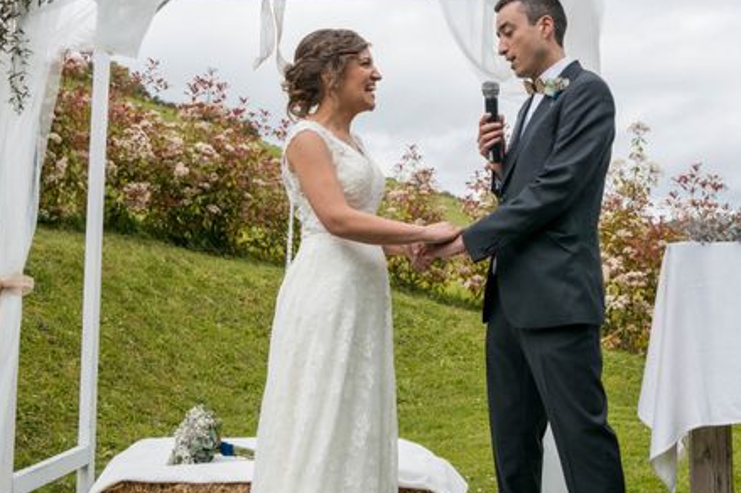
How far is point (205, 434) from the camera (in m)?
3.979
